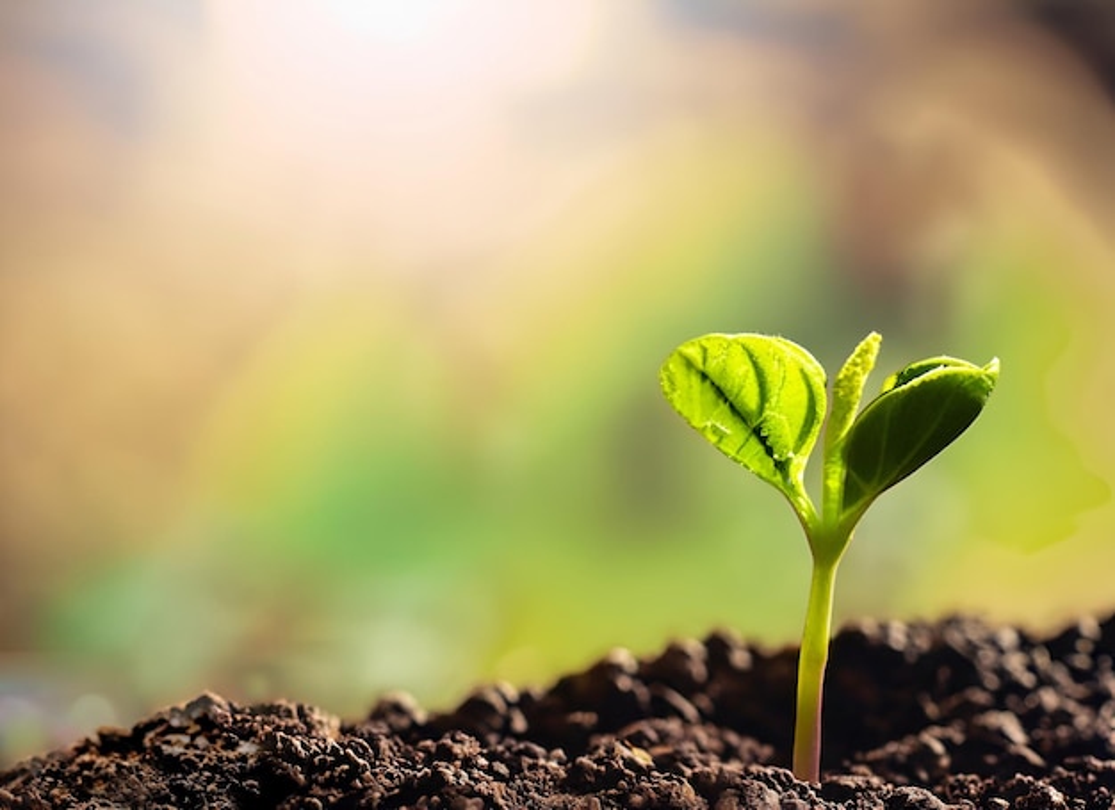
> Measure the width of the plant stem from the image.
Roughly 4 mm.
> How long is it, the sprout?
Roughly 59 mm.
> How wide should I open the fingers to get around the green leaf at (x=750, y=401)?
Roughly 18 mm.
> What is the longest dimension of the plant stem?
Roughly 32 mm.
